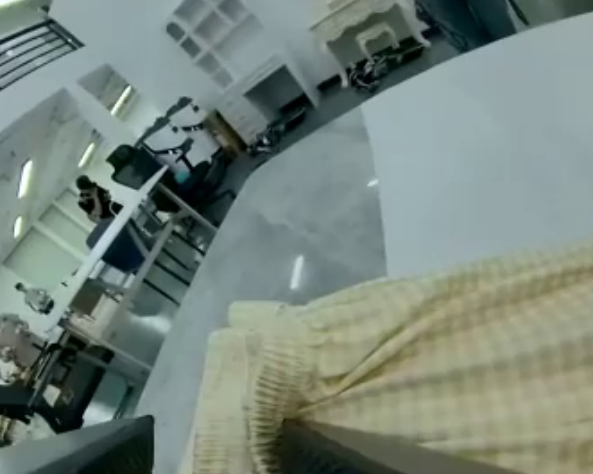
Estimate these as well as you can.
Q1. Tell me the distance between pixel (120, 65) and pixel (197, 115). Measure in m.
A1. 1.50 m

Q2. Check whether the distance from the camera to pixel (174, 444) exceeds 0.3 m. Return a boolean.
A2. false

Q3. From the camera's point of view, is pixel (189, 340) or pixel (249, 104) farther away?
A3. pixel (249, 104)

